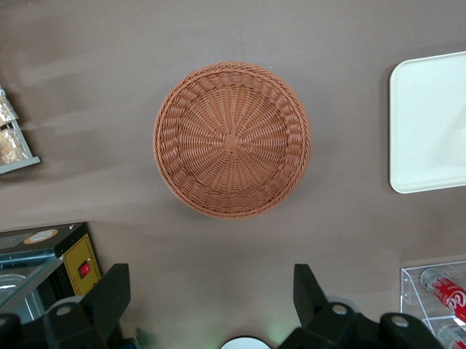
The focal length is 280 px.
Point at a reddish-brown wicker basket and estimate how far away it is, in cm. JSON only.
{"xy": [231, 131], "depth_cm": 56.2}
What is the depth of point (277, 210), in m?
0.62
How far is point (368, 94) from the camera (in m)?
0.55
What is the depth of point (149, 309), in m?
0.69
